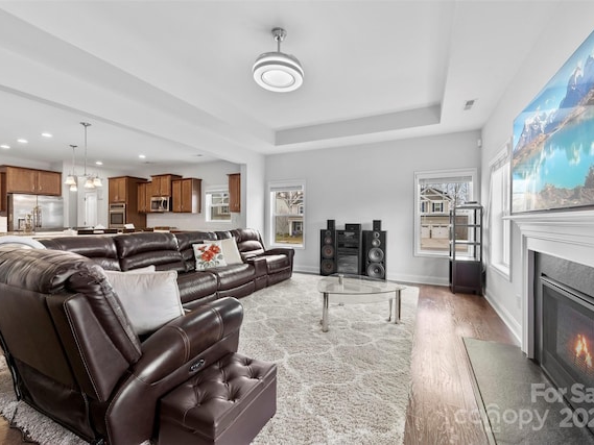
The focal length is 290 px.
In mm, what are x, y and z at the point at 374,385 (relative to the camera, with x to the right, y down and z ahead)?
(533, 1120, 2000)

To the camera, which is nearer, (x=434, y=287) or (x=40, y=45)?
(x=40, y=45)

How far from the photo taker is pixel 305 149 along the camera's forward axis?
20.2 ft

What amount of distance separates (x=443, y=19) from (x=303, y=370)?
3129 millimetres

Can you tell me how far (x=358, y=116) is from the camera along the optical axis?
16.2 ft

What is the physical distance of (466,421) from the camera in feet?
5.40

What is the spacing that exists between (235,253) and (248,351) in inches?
83.4

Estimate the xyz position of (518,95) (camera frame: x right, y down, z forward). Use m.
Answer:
(2.24, -1.29, 2.90)

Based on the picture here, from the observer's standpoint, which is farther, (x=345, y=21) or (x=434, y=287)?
(x=434, y=287)

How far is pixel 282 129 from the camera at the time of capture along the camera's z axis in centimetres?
573

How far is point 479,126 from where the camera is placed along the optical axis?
4581 millimetres

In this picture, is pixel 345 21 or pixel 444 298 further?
pixel 444 298

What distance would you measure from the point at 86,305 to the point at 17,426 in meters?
1.21

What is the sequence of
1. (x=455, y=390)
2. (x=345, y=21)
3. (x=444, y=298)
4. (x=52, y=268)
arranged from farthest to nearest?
(x=444, y=298) → (x=345, y=21) → (x=455, y=390) → (x=52, y=268)

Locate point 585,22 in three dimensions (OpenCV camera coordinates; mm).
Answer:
(1820, -1266, 1797)

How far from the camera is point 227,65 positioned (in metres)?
3.35

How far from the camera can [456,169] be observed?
489cm

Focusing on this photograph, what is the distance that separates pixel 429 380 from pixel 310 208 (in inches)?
176

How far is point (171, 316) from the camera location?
163cm

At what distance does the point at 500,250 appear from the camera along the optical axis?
376cm

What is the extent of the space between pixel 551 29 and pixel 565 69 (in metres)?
0.66

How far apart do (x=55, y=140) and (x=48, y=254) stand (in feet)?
19.8

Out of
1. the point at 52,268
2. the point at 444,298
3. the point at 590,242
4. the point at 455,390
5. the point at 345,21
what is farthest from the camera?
the point at 444,298
